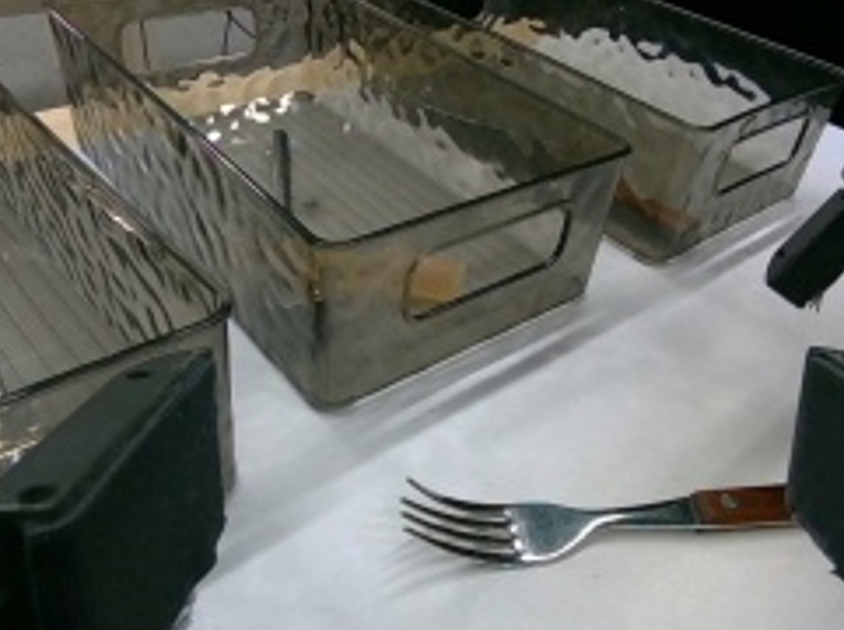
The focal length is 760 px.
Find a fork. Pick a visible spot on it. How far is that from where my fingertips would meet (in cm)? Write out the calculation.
Where the fingertips would meet: at (512, 387), depth ~ 11.4 cm
Fork: at (502, 533), depth ~ 25.1 cm
Ahead = object depth - fingertip depth = 25.1 - 11.4 = 13.7 cm
Right of the fingertips ~ 0.8 cm
Down from the fingertips ~ 5.7 cm
Total distance = sqrt(ahead**2 + right**2 + down**2) = sqrt(13.7**2 + 0.8**2 + 5.7**2) = 14.9 cm
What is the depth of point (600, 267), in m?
0.38
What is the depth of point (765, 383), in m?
0.33
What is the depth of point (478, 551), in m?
0.24
